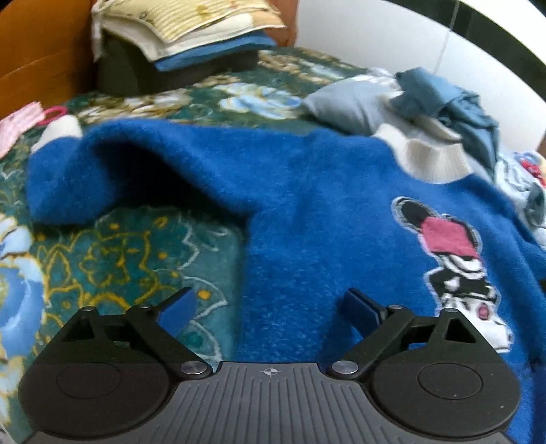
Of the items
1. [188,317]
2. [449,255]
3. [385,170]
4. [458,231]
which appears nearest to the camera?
[188,317]

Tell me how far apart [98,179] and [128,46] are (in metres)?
0.350

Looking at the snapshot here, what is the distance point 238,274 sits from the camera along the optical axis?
0.558ft

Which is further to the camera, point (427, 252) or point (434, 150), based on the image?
point (434, 150)

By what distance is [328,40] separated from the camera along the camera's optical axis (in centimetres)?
128.2

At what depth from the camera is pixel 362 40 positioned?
121.7 cm

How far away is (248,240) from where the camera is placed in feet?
0.582

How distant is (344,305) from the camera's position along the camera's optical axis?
0.141m

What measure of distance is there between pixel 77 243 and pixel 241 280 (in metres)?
0.132

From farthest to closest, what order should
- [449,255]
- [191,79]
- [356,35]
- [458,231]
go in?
[356,35] → [191,79] → [458,231] → [449,255]

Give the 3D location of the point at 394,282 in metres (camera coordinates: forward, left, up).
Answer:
(0.176, -0.094, -0.037)

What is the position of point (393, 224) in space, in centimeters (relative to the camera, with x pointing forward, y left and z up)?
(22.7, -11.9, 0.9)

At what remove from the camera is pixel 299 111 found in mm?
436

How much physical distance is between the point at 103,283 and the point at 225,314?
8.5 cm

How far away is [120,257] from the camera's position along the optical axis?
15.9cm

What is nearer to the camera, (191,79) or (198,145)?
(198,145)

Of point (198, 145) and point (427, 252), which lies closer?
point (427, 252)

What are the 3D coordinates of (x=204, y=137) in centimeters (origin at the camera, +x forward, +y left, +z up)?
(25.4, 7.0, 10.3)

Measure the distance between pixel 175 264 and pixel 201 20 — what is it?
17.31 inches

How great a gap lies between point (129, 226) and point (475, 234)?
38.7 centimetres

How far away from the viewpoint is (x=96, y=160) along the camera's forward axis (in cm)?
14.5

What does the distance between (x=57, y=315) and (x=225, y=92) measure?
47.1cm

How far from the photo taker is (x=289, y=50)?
1.038 meters
